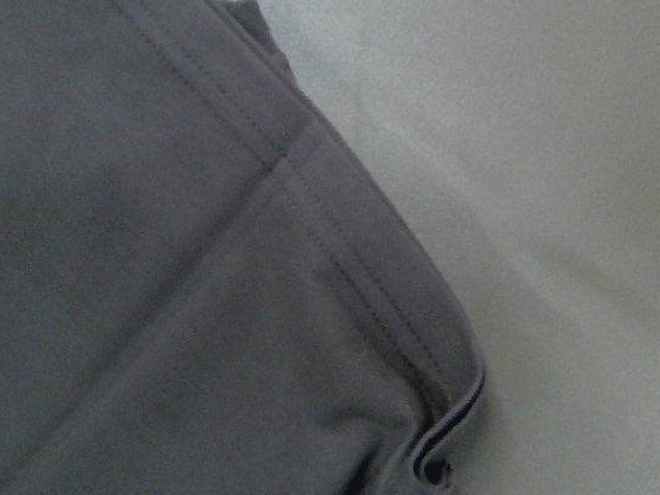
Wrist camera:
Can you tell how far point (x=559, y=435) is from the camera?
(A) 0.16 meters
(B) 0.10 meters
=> A
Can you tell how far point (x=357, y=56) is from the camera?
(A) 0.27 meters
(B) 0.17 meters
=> B
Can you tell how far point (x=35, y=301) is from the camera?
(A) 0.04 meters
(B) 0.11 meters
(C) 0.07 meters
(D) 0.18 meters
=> D
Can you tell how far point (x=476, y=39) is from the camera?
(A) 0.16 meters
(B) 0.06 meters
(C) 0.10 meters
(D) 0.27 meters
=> A
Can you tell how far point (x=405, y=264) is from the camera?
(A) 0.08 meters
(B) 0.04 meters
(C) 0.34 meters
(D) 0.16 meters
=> D
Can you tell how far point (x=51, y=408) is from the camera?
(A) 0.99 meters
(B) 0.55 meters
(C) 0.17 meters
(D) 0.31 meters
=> C
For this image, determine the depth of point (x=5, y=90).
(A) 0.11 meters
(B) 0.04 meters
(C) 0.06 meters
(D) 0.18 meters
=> D
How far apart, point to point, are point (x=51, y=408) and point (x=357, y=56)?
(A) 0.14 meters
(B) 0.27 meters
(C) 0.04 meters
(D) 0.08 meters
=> A
